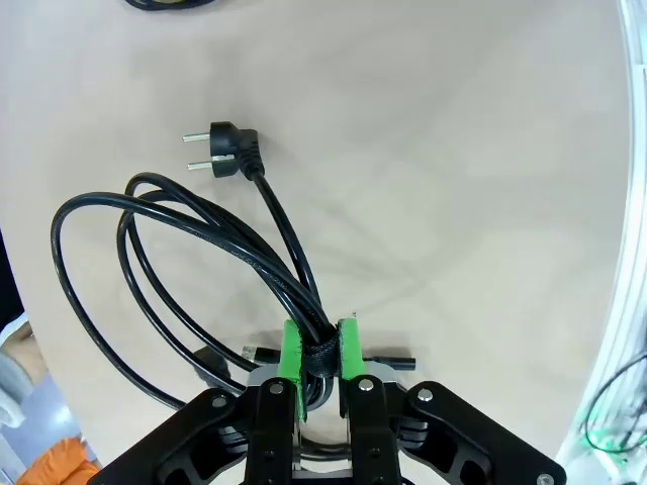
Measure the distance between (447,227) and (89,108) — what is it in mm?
294

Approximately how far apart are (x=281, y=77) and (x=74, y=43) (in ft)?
0.625

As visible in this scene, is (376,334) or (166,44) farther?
(376,334)

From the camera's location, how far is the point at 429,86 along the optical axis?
0.219 m

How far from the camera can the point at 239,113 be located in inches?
9.27

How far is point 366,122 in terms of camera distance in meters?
0.231

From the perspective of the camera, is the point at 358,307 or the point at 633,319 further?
the point at 633,319

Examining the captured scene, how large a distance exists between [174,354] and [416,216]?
0.781 feet

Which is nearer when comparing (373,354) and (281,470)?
(281,470)

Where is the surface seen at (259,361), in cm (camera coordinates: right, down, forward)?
(-5.1, 9.1, 28.6)

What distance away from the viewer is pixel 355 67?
21.9 cm

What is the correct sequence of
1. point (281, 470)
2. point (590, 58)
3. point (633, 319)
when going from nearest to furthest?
point (281, 470)
point (590, 58)
point (633, 319)

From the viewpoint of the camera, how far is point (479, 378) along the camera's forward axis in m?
0.287

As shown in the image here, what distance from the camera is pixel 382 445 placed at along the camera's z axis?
0.262 ft

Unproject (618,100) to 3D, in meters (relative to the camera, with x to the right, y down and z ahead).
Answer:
(0.231, -0.116, 0.202)

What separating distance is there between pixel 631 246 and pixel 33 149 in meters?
0.709

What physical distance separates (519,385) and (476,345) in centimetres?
7.2

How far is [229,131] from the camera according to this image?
0.709 ft

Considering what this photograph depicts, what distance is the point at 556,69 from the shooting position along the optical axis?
0.203m

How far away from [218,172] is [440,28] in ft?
0.576

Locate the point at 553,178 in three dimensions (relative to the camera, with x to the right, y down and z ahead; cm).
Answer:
(17.0, -5.2, 22.9)

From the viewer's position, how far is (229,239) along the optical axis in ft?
0.452

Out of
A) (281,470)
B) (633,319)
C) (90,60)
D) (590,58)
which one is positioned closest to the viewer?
(281,470)
